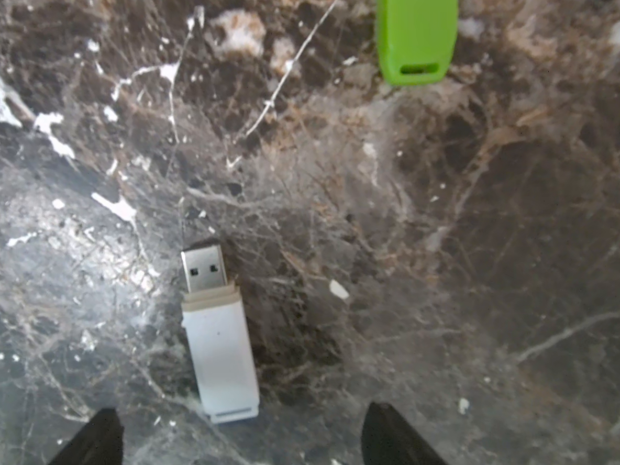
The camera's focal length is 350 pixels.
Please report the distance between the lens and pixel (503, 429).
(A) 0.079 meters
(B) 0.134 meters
B
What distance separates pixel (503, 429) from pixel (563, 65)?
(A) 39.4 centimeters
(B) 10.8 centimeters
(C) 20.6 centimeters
B
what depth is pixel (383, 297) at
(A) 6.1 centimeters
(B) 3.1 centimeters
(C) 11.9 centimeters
C
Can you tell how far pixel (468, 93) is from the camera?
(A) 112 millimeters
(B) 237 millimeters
A
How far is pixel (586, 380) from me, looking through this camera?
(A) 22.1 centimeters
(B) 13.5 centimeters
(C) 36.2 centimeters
B
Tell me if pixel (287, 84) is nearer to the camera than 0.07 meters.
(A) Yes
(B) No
B
